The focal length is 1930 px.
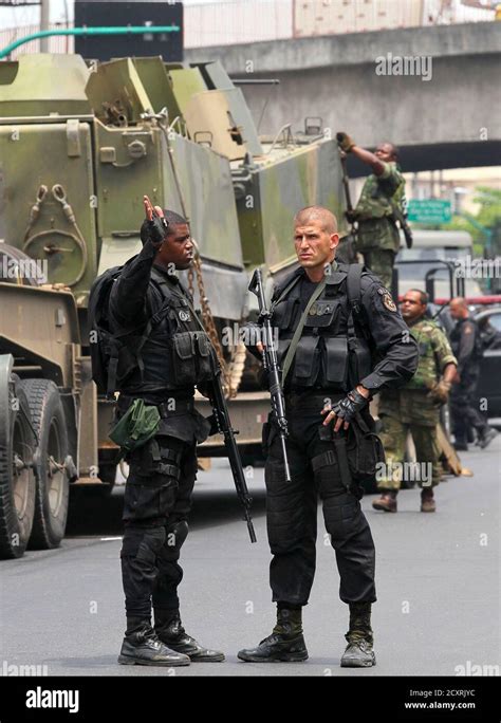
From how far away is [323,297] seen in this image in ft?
26.3

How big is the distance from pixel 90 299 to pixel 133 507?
2.96 feet

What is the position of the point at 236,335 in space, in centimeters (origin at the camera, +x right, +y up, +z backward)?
(-11, 21, -1536)

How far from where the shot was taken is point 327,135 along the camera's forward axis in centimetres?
1839

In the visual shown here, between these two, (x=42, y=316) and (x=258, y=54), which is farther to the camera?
(x=258, y=54)

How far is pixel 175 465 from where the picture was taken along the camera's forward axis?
7.96 m

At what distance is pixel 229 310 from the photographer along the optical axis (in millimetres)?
15094

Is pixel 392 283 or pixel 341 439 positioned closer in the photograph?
pixel 341 439

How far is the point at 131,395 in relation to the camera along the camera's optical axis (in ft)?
26.2

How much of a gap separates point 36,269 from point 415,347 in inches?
238

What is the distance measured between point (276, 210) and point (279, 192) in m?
0.24

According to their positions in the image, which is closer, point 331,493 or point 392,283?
point 331,493

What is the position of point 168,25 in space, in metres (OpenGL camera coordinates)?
(-1.57, 6.42, -36.88)

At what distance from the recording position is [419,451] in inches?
611

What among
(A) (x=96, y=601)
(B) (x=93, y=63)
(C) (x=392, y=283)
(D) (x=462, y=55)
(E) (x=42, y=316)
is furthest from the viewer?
(D) (x=462, y=55)

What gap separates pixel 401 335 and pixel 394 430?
7.80 metres

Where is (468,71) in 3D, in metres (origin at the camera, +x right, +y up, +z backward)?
(3.62, 4.81, -31.98)

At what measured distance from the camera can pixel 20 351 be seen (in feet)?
41.9

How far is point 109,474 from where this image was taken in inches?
595

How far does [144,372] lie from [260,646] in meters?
1.24

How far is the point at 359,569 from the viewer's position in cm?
784

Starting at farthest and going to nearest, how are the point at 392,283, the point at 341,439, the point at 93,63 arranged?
the point at 392,283, the point at 93,63, the point at 341,439

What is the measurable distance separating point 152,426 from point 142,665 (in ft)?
3.18
